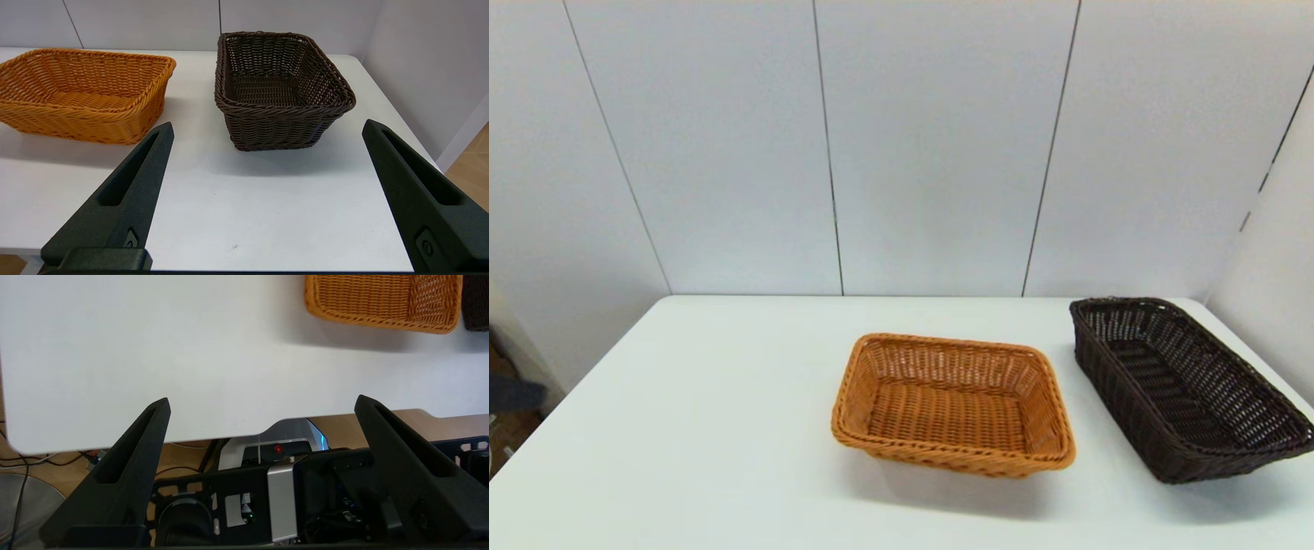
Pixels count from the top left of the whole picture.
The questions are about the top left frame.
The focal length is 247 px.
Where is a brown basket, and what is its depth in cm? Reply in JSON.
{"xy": [280, 91], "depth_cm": 52.9}
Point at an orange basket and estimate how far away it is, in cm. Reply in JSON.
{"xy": [84, 95], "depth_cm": 50.4}
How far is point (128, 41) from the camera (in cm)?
70.2
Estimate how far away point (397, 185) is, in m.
0.094
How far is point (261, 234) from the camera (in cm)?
28.4
